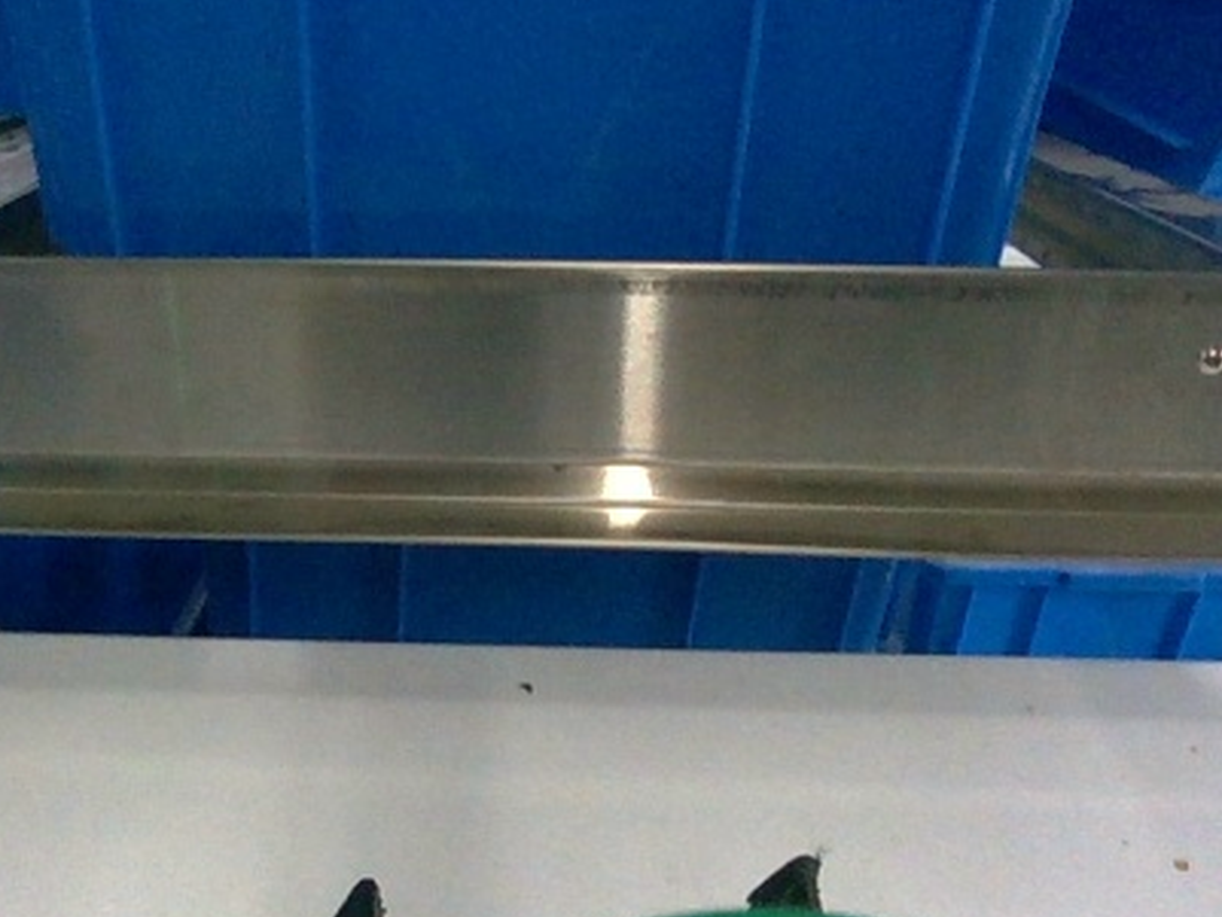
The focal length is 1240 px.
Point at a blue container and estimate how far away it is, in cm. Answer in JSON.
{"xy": [355, 71], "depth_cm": 36.6}
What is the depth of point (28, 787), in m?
0.448
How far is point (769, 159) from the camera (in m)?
0.380
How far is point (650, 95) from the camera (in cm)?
36.8
